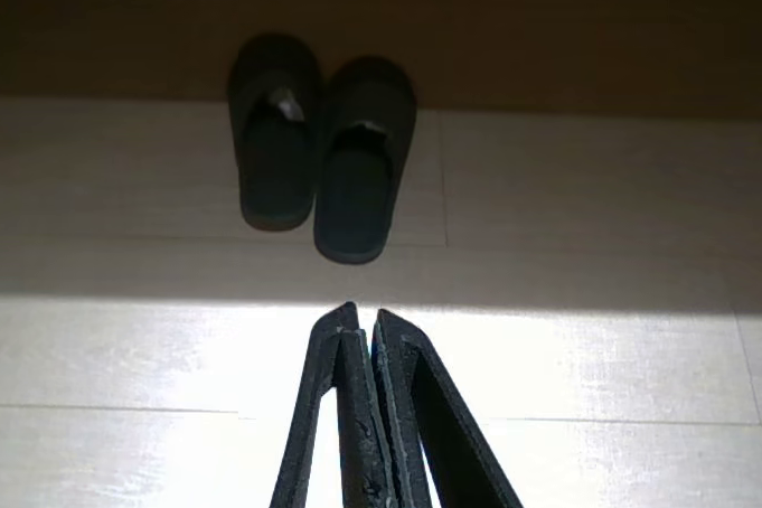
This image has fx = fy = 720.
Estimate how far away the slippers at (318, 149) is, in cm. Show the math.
True span ≈ 20.2 cm
Opposite edges: (230, 128), (403, 170)
Span in pixels = √((403 − 230)² + (170 − 128)²) = 178 px
Depth = focal length × true span / span in pixels = 720 × 20.2 / 178 = 81.7 cm
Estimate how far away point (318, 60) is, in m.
0.875
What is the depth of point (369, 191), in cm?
78.9
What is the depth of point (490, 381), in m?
0.727
